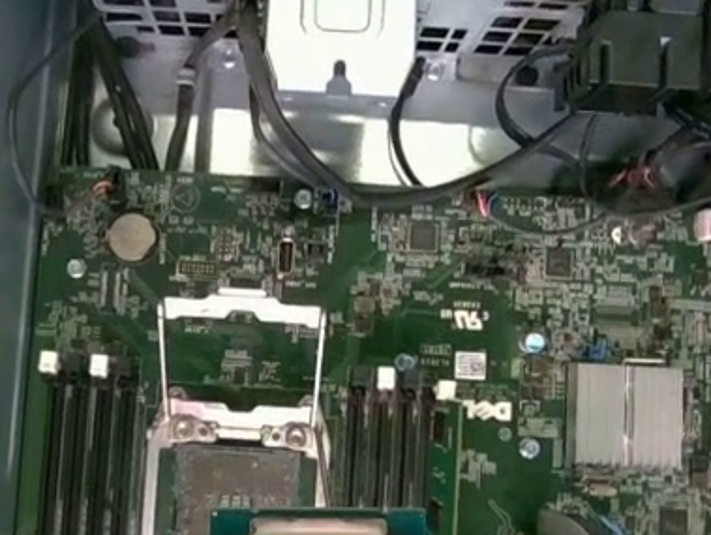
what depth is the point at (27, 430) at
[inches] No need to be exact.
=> Approx. 12 in
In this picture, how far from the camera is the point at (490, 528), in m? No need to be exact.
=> Approx. 0.31 m
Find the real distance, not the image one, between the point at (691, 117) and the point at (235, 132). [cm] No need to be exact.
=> Approx. 18 cm
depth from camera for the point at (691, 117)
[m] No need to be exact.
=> Approx. 0.27 m
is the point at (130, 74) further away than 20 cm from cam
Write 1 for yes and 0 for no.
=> 1
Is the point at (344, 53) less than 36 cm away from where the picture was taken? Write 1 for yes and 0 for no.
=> 1
